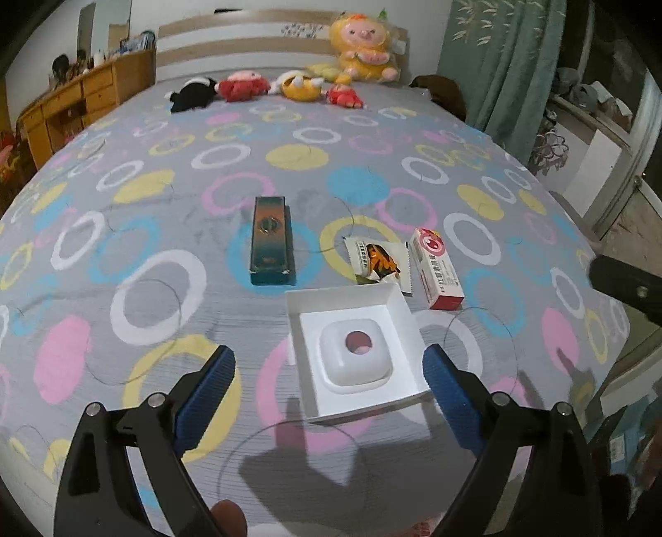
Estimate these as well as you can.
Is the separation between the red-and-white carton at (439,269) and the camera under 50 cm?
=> yes
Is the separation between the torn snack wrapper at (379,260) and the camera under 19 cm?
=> no
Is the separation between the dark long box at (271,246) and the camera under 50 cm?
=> yes
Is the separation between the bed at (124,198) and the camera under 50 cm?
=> yes
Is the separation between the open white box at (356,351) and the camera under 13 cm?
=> no
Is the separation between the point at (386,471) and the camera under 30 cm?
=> yes
